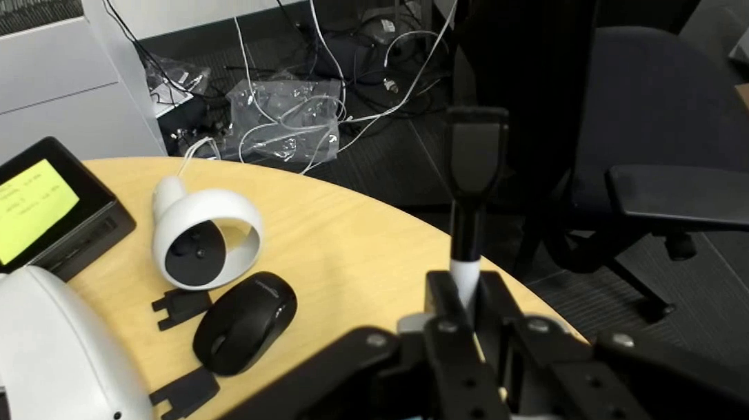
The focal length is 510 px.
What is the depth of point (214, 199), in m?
0.400
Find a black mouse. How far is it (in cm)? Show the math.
Location: (244, 323)
Opposite edges: (203, 367), (282, 279)
Apparent size = √((282 − 203)² + (367 − 279)²) = 118 px
Physical size ≈ 9.6 cm
Depth = focal length × physical size ÷ apparent size = 510 × 9.6 ÷ 118 = 41.5 cm
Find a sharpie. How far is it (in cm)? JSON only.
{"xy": [467, 230], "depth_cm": 16.3}
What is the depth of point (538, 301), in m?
0.457
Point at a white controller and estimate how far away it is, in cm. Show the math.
Location: (207, 240)
Opposite edges: (154, 225), (258, 253)
Apparent size = √((258 − 154)² + (253 − 225)²) = 108 px
Physical size ≈ 9.4 cm
Depth = focal length × physical size ÷ apparent size = 510 × 9.4 ÷ 108 = 44.4 cm
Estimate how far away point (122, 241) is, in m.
0.482
